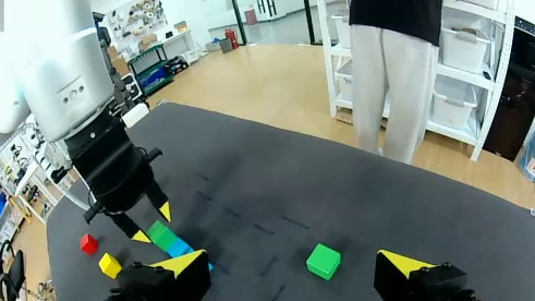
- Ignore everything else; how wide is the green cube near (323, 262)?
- 3.3 cm
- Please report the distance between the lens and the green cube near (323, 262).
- 25.3 cm
